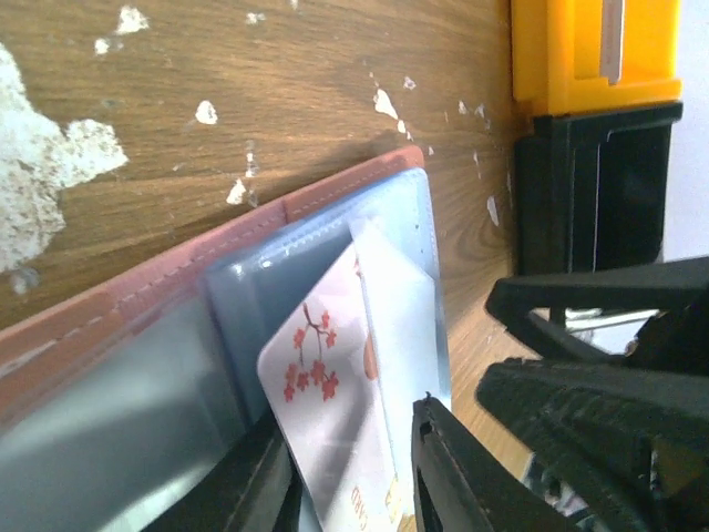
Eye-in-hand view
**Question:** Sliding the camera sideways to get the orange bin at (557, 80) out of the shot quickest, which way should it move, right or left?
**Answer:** left

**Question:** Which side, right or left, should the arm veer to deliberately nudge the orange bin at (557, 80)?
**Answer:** right

